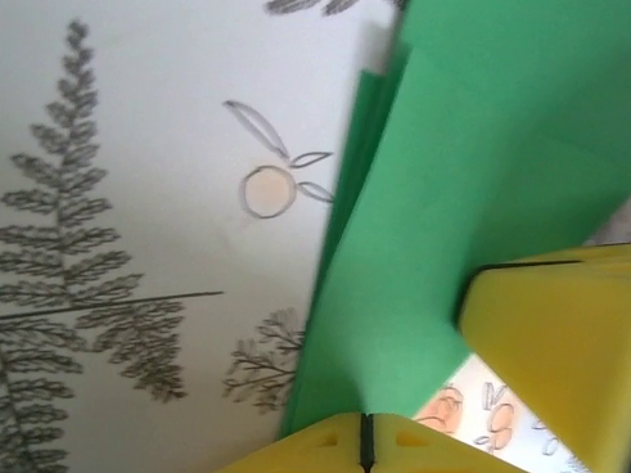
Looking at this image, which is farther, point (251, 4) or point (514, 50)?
point (514, 50)

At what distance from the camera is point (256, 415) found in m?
0.081

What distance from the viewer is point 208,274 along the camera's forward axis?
2.86 inches

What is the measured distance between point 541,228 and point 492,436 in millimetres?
53

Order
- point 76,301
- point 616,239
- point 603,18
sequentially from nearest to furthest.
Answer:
point 76,301 → point 603,18 → point 616,239

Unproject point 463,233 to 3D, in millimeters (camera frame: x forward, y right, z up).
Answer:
(98, 30, 1)

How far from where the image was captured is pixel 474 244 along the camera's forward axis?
0.101m

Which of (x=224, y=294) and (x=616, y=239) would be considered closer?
(x=224, y=294)

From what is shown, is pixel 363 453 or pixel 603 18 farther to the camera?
pixel 603 18

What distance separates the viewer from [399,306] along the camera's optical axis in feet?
0.306

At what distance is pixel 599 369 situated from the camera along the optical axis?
0.075m

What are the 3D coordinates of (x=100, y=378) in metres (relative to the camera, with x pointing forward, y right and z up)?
(0.067, -0.028, -0.019)

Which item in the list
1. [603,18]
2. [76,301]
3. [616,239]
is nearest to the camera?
[76,301]

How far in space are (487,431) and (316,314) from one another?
2.56 inches

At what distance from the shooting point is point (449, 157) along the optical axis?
9.2 centimetres

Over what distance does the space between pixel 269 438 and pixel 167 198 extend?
44 mm

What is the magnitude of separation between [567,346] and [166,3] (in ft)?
0.256

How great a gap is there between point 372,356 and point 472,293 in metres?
0.025

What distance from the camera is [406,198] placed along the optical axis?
0.089 meters

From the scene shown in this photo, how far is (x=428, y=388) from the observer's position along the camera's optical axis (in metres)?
0.103

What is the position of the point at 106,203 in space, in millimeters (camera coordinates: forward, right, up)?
(64, -26, 4)

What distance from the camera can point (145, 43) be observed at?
63 mm
